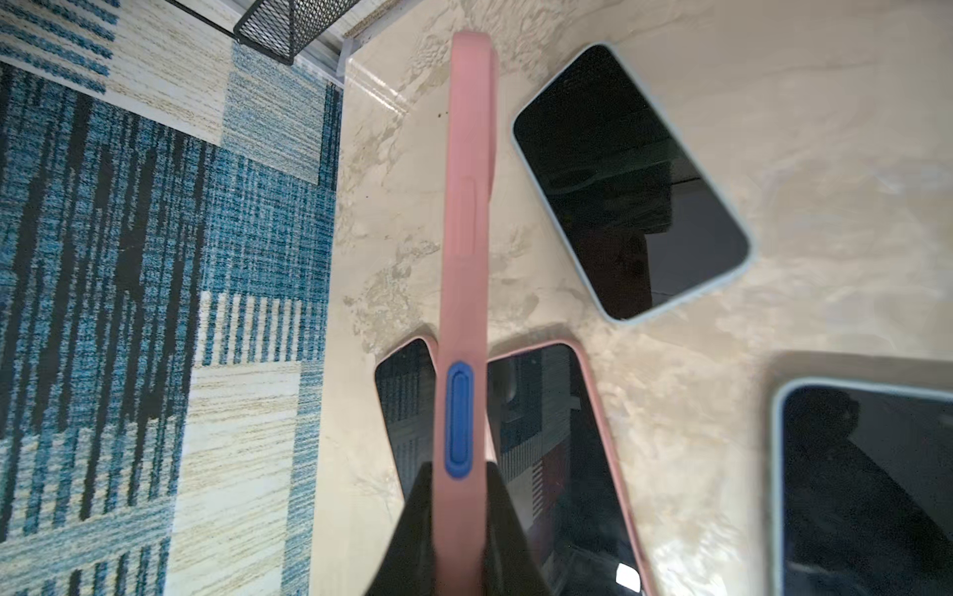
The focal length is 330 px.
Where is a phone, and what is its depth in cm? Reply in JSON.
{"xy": [656, 241], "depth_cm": 17.3}
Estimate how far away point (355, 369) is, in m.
0.316
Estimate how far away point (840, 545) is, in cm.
12.3
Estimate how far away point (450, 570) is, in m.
0.060
